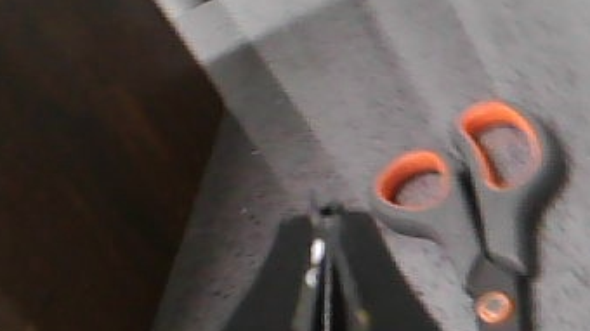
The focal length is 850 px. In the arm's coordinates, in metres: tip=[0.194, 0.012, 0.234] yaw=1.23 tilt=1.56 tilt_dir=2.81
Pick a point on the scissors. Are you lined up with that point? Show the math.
Scissors: pixel (478, 200)
Spot straight below the gripper: below the picture
Error right in the picture ≈ -0.004 m
Error up in the picture ≈ 0.177 m
Picture right, in the arm's axes = (cos(yaw), sin(yaw)) = (cos(1.23), sin(1.23)) = (0.334, 0.942)
Picture up, in the arm's axes = (-sin(yaw), cos(yaw)) = (-0.942, 0.334)
Move = error right × picture right + error up × picture up = -0.004 × (0.334, 0.942) + 0.177 × (-0.942, 0.334) = (-0.168, 0.055) m
Goal = tip + move = (0.194, 0.012) + (-0.168, 0.055) = (0.026, 0.067) m
Length of the move = √((-0.168)² + 0.055²) = 0.177 m
Lined up (within 0.02 m)? 0.177 ≥ 0.02, so no
